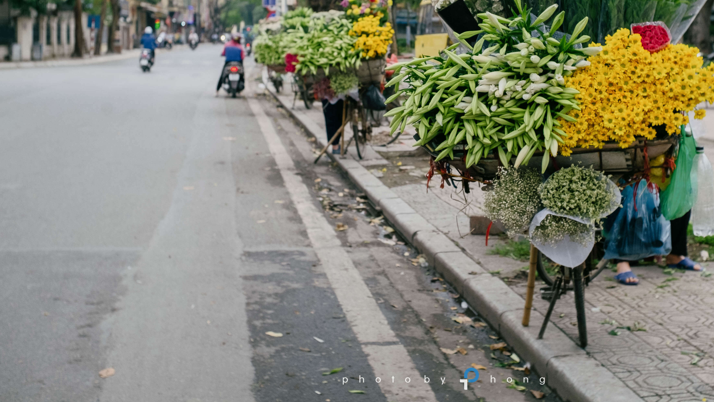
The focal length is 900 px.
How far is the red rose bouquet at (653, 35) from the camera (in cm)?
419.1
